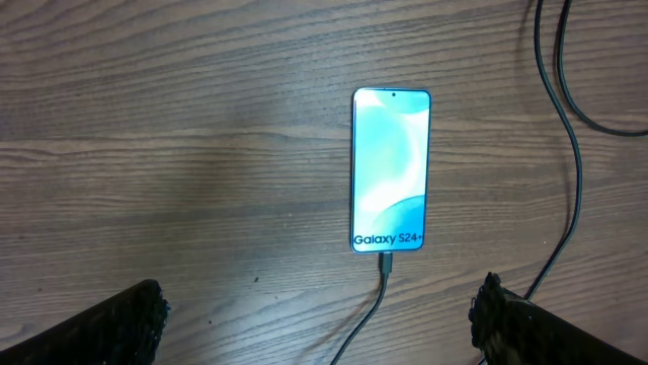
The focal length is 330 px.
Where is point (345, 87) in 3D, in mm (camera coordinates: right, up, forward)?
(19, 89, 306)

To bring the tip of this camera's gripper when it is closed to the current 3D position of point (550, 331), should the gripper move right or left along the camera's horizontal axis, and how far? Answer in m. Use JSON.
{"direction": "right", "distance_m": 0.048}

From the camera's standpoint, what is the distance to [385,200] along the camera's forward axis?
1.056ft

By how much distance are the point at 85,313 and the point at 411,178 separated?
0.29 m

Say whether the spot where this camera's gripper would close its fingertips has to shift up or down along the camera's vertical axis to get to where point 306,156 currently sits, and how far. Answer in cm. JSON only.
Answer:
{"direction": "up", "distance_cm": 5.9}

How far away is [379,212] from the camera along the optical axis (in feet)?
1.06

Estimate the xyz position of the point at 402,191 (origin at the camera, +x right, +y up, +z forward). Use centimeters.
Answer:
(7.6, -0.8, 32.3)

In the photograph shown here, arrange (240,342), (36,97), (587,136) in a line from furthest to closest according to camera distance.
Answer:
(587,136) → (240,342) → (36,97)

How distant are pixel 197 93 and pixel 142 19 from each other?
0.238ft

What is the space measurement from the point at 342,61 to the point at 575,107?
0.827 ft

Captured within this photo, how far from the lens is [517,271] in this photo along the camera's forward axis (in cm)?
36.9

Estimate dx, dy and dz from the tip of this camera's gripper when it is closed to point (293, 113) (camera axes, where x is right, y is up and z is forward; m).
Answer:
(-0.028, 0.098, 0.207)

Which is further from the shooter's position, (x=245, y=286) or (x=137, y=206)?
(x=245, y=286)

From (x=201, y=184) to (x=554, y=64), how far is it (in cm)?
37.1

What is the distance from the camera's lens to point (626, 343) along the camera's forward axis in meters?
0.41

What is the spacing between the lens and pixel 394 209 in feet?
1.07

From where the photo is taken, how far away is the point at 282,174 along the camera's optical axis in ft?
1.02

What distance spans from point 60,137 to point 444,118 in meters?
0.35

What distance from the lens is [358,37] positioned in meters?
0.30

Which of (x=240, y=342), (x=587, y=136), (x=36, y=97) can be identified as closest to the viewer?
(x=36, y=97)

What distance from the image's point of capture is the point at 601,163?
0.36 m

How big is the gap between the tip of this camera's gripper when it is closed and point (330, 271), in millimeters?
244

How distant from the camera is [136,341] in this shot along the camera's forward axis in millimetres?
84

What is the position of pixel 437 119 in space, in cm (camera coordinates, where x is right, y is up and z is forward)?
(11.2, 6.3, 32.5)

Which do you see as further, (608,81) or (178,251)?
(608,81)

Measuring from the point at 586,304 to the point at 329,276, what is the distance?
1.055ft
